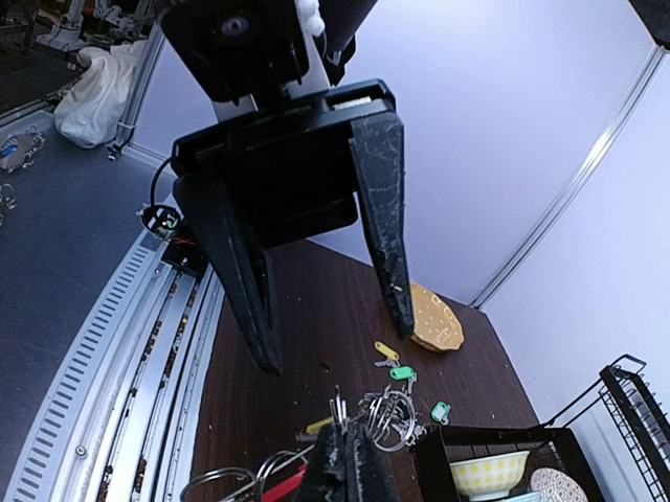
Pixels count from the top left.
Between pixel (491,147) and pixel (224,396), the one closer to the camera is pixel (224,396).
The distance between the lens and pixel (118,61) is 565 millimetres.
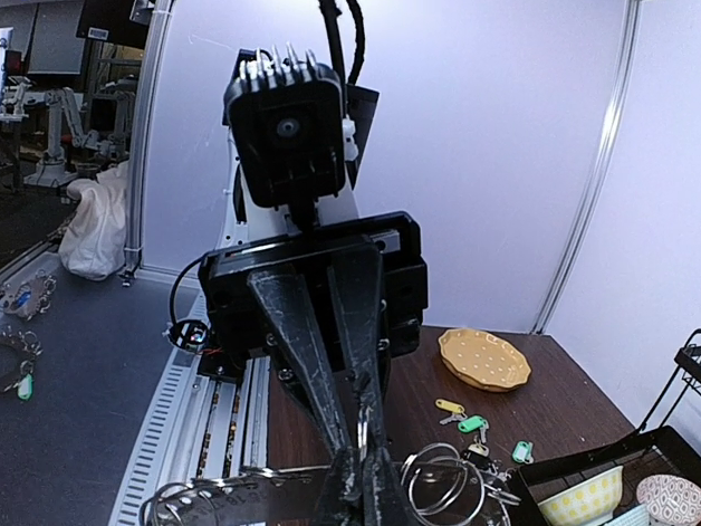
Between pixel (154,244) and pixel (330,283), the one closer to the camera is pixel (330,283).
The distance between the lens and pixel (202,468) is 369 millimetres.
